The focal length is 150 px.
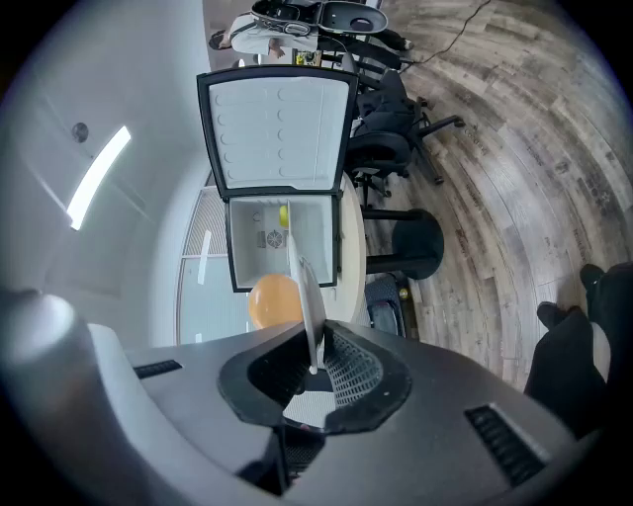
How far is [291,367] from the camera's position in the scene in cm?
7.9

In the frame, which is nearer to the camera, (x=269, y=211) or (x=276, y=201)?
(x=276, y=201)

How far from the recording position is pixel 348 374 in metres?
0.075

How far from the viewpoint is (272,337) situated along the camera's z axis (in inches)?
3.12

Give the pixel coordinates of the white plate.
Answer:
(306, 286)

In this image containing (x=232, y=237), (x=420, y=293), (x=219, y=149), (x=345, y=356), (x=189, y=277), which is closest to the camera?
(x=345, y=356)

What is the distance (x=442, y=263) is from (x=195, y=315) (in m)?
2.348

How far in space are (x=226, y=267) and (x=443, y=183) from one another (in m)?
2.111

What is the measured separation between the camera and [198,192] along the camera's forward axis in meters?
1.794

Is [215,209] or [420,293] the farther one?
[215,209]

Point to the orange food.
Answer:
(275, 299)

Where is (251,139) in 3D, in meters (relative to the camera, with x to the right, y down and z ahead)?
(-0.198, -0.334, 0.361)

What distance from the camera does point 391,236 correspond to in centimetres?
129.9

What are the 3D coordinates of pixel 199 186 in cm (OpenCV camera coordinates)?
(-185.1, -101.7, 184.4)

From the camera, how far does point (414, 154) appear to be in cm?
89.7

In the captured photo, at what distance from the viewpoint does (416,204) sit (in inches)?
38.51

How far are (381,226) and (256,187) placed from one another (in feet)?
4.203

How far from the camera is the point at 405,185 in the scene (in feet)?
3.504

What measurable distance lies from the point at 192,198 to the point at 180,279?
1.222 m
